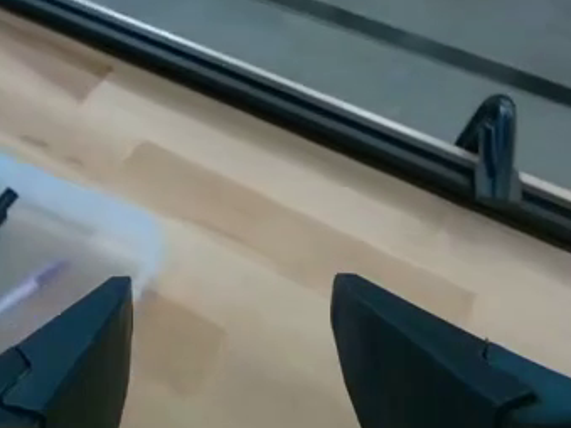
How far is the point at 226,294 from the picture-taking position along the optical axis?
1.007 feet

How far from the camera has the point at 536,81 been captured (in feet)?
5.393

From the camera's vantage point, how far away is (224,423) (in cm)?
27.1

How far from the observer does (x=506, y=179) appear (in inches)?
13.38

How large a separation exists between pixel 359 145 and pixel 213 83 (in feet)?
0.348

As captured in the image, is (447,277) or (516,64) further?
(516,64)

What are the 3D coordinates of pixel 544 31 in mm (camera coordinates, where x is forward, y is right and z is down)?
(1763, 755, -542)

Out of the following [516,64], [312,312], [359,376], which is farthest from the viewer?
[516,64]

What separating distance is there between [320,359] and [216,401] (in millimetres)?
60

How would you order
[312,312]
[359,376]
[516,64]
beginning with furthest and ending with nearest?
1. [516,64]
2. [312,312]
3. [359,376]

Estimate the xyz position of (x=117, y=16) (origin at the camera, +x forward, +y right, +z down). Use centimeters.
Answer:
(39.6, -12.7, -14.9)

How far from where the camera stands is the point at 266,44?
1.604 m

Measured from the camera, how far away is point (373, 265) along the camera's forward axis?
0.329 m

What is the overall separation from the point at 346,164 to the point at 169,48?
14.9 cm

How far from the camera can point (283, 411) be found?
279mm

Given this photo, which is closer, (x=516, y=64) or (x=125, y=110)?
(x=125, y=110)

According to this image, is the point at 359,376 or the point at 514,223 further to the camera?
the point at 514,223

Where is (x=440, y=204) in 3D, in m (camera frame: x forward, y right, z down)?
(0.357, 0.093, -0.006)

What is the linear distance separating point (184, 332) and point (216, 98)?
0.168m

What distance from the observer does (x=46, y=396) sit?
5.7cm

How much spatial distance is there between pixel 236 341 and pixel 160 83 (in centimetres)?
19.4

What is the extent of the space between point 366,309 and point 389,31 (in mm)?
1712

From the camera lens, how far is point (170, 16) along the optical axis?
162.2 cm
